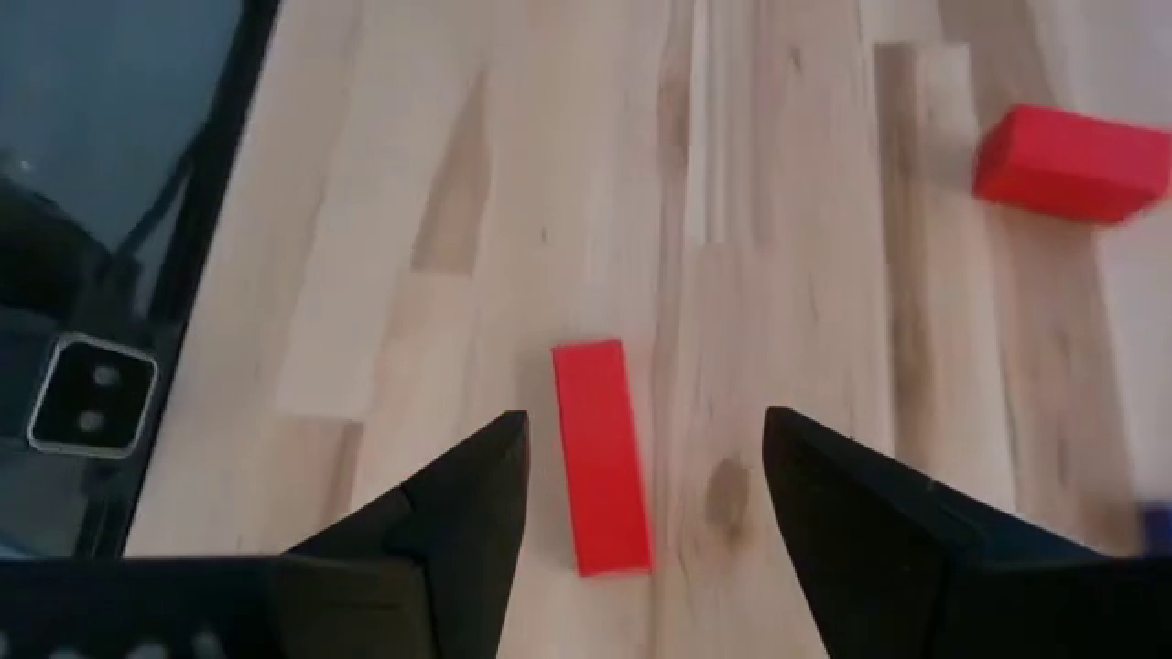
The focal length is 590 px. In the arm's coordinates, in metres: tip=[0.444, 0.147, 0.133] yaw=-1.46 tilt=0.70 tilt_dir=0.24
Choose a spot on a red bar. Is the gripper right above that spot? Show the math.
Red bar: at (601, 454)
Going straight down, the gripper lands at: (658, 486)
Offset right in the picture ≈ -0.022 m
Offset up in the picture ≈ 0.011 m
Picture right, in the arm's axes = (cos(yaw), sin(yaw)) = (cos(-1.46), sin(-1.46)) = (0.111, -0.994)
Picture up, in the arm's axes = (-sin(yaw), cos(yaw)) = (0.994, 0.111)
Move = offset right * picture right + offset up * picture up = -0.022 * (0.111, -0.994) + 0.011 * (0.994, 0.111) = (0.008, 0.023) m
New position = tip + move = (0.444, 0.147) + (0.008, 0.023) = (0.452, 0.170) m
Length of the move = sqrt(0.008^2 + 0.023^2) = 0.024 m
Lined up (within 0.02 m)? 0.024 >= 0.02, so no
